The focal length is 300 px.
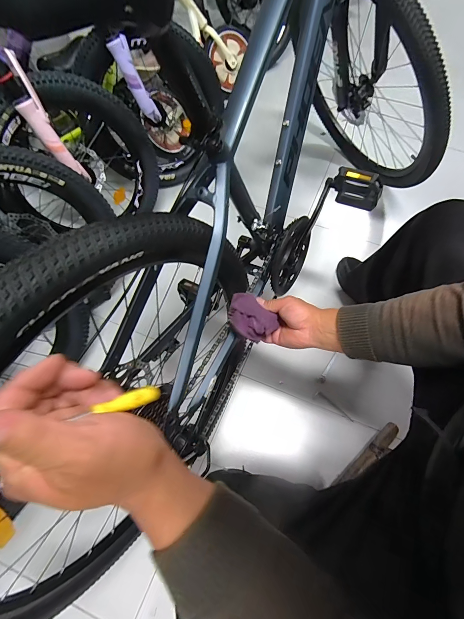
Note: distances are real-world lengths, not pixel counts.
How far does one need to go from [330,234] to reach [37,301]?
991 mm

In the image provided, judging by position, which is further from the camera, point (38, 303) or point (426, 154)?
point (426, 154)

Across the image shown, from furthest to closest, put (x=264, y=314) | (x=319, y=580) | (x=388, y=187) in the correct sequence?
(x=388, y=187) > (x=264, y=314) > (x=319, y=580)

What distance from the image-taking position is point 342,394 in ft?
2.66

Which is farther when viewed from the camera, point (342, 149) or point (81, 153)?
point (342, 149)

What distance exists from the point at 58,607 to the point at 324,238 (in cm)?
109.8

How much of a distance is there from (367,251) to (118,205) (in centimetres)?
84.3

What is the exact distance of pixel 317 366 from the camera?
825 millimetres

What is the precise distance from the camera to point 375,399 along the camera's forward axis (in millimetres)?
788

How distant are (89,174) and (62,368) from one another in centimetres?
81.0

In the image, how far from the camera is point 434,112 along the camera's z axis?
28.58 inches

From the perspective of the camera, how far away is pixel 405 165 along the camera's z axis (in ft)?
3.11

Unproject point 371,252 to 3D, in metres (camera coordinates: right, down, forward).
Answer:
(0.493, -0.199, 1.047)

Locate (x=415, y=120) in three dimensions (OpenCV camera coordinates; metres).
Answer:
(0.489, -0.500, 0.793)

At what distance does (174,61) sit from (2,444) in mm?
350

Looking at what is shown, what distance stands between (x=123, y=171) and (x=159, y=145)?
0.17m

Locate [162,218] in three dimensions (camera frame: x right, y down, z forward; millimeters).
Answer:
(-81, -107, 370)

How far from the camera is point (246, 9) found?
4.257 ft

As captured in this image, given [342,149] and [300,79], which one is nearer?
[300,79]

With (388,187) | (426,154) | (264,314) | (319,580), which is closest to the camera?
(319,580)

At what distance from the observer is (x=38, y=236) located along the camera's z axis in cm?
81.1

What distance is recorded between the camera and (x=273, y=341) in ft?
1.80

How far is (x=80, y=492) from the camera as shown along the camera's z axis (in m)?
0.18
